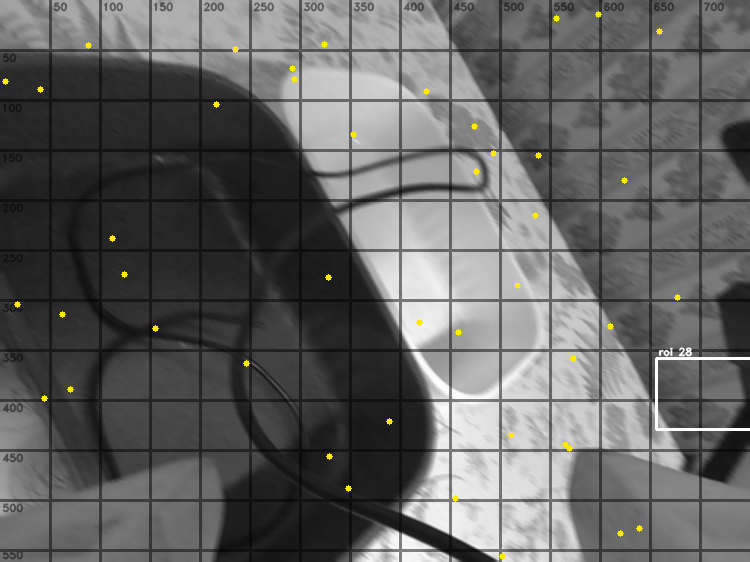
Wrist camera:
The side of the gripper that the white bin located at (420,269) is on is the right.
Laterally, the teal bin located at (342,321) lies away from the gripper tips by 1 inch left.
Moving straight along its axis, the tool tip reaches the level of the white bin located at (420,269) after 13 inches.
